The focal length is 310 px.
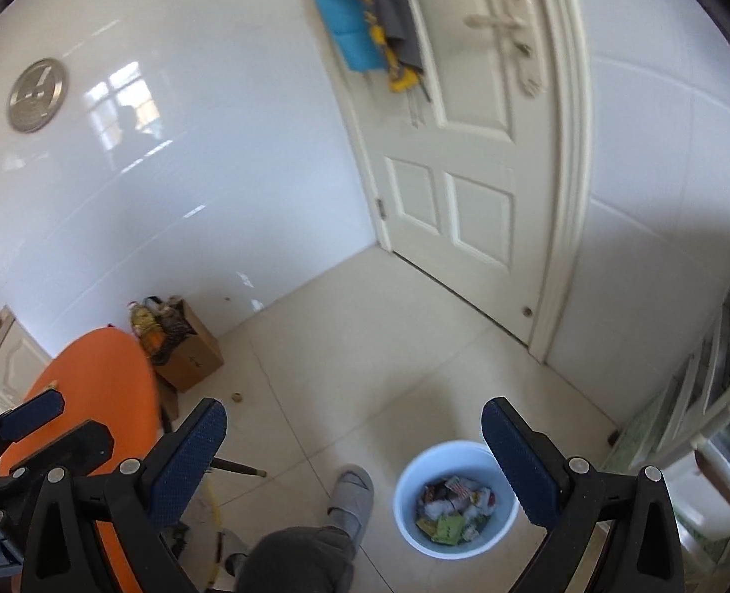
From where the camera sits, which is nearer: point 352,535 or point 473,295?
point 352,535

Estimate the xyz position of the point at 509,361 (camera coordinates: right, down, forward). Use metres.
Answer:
(0.469, 0.205, 0.908)

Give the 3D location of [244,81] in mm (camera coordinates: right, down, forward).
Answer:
(-420, -782, 852)

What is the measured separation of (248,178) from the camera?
1.063 m

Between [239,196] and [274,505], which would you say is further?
[239,196]

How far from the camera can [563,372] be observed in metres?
0.796

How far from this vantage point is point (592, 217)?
49.6 cm

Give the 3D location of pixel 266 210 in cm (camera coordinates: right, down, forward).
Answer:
(-39.1, -34.8, 116.9)

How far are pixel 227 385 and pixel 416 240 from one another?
37.28 inches

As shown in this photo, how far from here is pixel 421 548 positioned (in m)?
0.403

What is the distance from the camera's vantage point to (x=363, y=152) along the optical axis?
1150mm

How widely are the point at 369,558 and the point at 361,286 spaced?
1.027 metres

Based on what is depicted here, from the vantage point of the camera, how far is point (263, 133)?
100.0 centimetres

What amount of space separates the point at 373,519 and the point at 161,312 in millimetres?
1046

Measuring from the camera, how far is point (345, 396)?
963 mm

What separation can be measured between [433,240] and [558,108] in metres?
0.714

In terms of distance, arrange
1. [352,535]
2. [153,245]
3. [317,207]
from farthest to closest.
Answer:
1. [317,207]
2. [153,245]
3. [352,535]

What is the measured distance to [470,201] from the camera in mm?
827

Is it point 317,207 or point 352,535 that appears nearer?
point 352,535

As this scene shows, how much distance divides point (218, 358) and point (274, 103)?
3.389 feet

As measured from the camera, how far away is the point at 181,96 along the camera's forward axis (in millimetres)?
758

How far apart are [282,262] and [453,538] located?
1211 mm

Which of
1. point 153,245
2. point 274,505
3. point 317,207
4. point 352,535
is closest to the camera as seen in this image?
point 352,535
